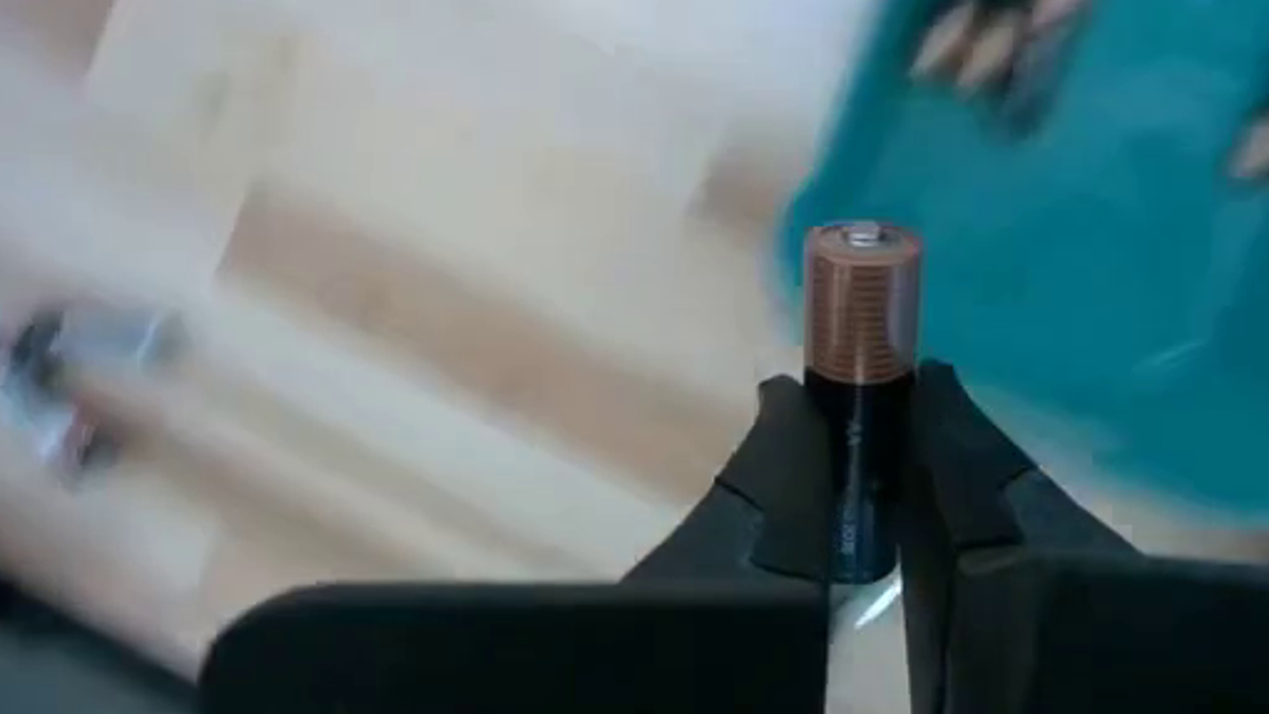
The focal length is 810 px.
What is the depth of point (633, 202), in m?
0.268
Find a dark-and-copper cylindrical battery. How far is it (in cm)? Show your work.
Position in the image: (864, 255)
Endpoints: (848, 583), (864, 223)
Apparent span = √((864 − 848)² + (583 − 223)²) = 360 px
Real span ≈ 4.0 cm
Distance = focal length × real span / apparent span = 810 × 4.0 / 360 = 9.0 cm
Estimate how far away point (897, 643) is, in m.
0.071
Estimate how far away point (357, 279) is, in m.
0.281
